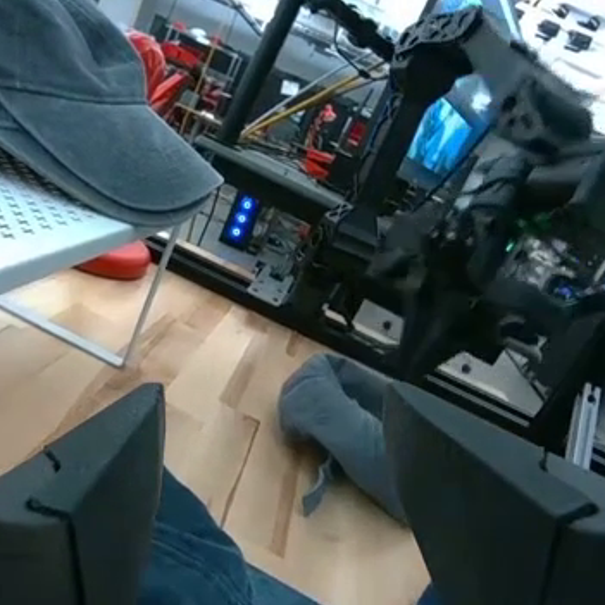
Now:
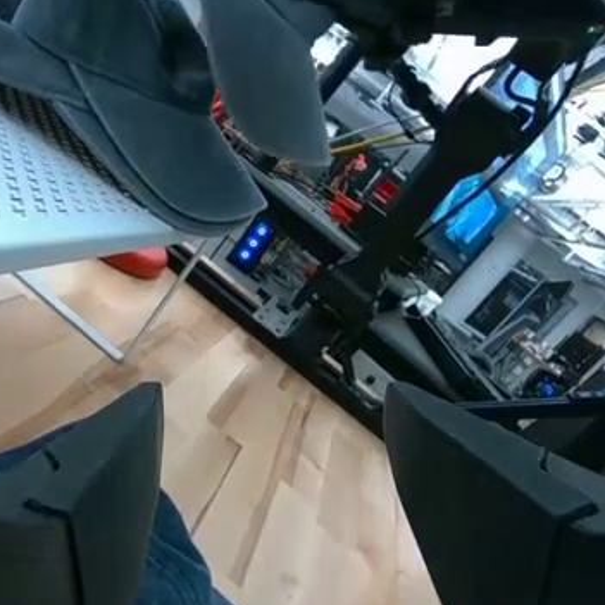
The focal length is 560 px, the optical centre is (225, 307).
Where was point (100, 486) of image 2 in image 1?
on the gripper
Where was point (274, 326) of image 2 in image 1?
[271, 296]
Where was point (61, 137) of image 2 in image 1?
[1, 161]
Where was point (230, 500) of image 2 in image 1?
[257, 476]
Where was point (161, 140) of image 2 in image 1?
[99, 141]
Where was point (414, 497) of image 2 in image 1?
on the gripper
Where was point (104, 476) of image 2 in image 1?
on the gripper
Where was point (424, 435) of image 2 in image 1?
on the gripper
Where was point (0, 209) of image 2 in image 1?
out of view
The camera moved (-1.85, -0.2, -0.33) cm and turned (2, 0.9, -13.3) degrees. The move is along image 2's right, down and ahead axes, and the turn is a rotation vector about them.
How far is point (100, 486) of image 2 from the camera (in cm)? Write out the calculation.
In image 1: it moves with the camera, so can't triangulate
Estimated depth ≈ 7.0 cm
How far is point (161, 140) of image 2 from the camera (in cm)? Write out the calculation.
In image 1: (99, 141)
Lens distortion: small
Without the rotation = (99, 141) rotated by (-2, -0.9, 13.3) degrees = (130, 136)
Shift in x = 130 − 161 = -31 px
Pixels from centre = 130 − 225 = -95 px
Depth = (focal length × move right − pixels from centre × move ahead) ÷ shift = (560 × (-1.85) − (-95) × (-0.33)) ÷ (-31) = (-1036 − 31.35) ÷ (-31) = -1067.35 ÷ (-31) = 34.4 cm
